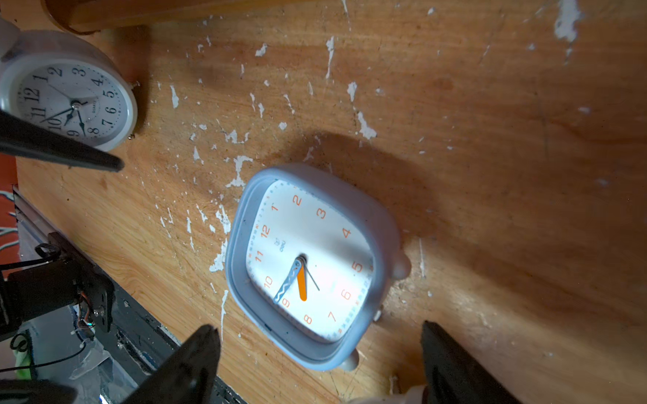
(1) distance the point at (249, 225) and the point at (114, 275)
1. 11.4 in
2. 18.3 in
Solution: 1.
(2) Depth of the point at (114, 275) minus depth of the point at (249, 225)?
1. 15.9 in
2. 10.2 in
3. 6.5 in
Solution: 3.
(3) How far is the point at (306, 370) to the point at (609, 296)?
1. 2.3 in
2. 4.8 in
3. 6.8 in
4. 3.3 in
Solution: 3.
(4) If you measured from the camera, would the point at (306, 370) or the point at (609, 296) be closer?
1. the point at (609, 296)
2. the point at (306, 370)
Solution: 1.
